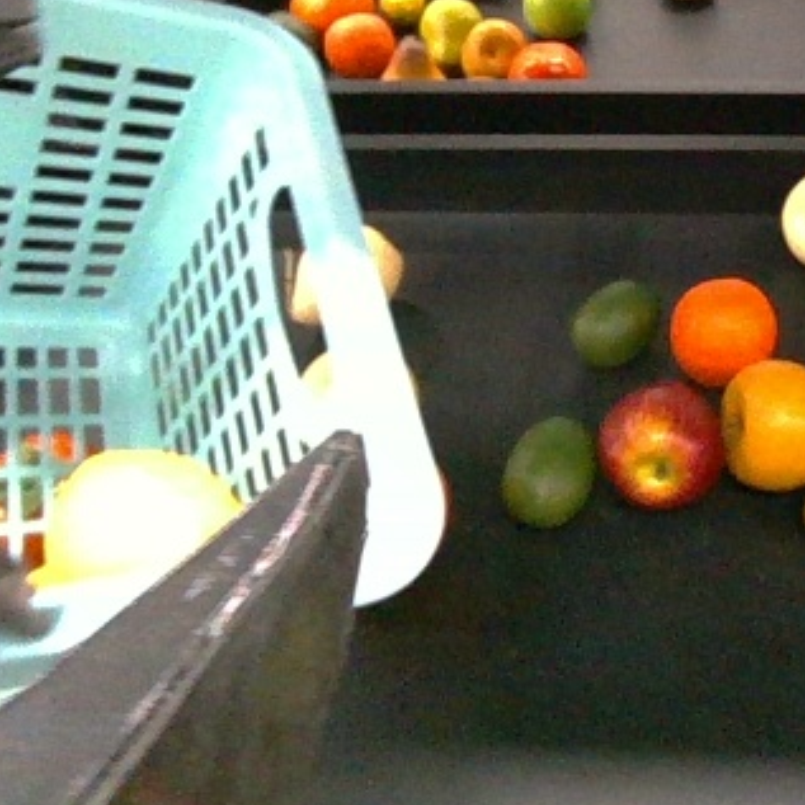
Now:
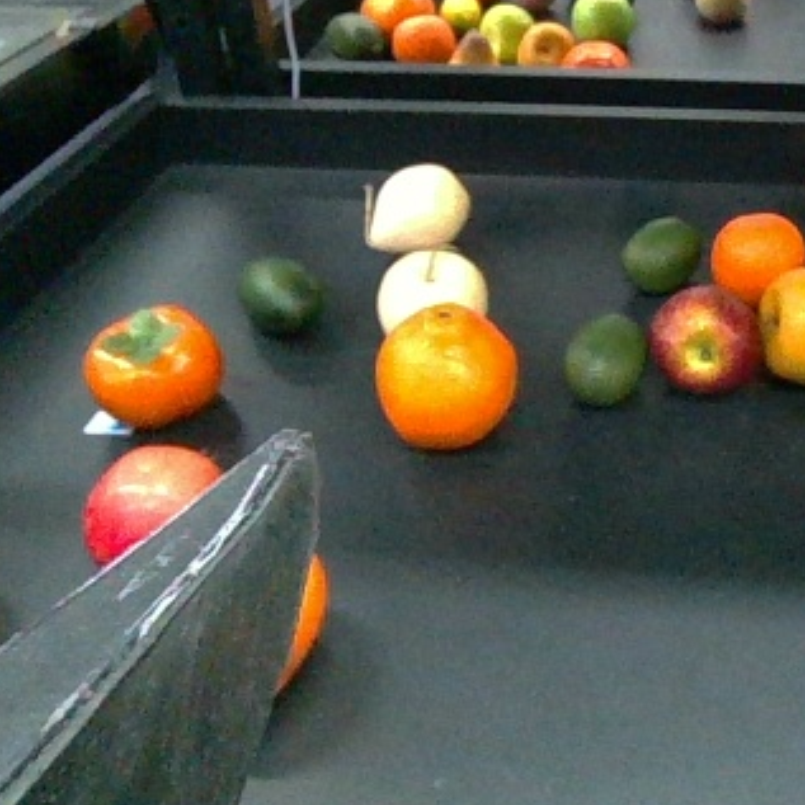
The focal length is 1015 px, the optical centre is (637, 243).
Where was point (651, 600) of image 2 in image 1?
[599, 793]
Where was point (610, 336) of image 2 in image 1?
[556, 447]
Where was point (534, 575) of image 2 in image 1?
[468, 761]
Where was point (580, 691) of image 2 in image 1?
out of view
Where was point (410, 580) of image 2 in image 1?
[328, 773]
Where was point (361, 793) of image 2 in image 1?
out of view
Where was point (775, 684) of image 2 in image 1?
out of view
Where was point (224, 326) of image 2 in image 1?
hidden
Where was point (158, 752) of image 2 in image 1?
on the gripper
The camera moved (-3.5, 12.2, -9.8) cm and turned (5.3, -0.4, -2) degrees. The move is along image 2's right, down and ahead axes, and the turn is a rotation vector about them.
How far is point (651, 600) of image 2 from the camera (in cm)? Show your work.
Match in image 1: (599, 793)
Lens distortion: small
Corrected for the turn = (599, 793) rotated by (-5.3, 0.4, 2) degrees = (582, 919)
Shift in y = 919 - 600 = 319 px
Pixels from centre = 919 - 243 = 676 px
Depth = (focal length × move down - pixels from centre × move ahead) / shift = (1015 × 12.2 - 676 × (-9.8)) / 319 = (12383 - (-6624.8)) / 319 = 19007.8 / 319 = 59.6 cm
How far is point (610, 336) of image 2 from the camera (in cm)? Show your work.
Match in image 1: (556, 447)
Lens distortion: small
Corrected for the turn = (556, 447) rotated by (-5.3, 0.4, 2) degrees = (552, 544)
Shift in y = 544 - 336 = 208 px
Pixels from centre = 544 - 243 = 301 px
Depth = (focal length × move down - pixels from centre × move ahead) / shift = (1015 × 12.2 - 301 × (-9.8)) / 208 = (12383 - (-2949.8)) / 208 = 15332.8 / 208 = 73.7 cm
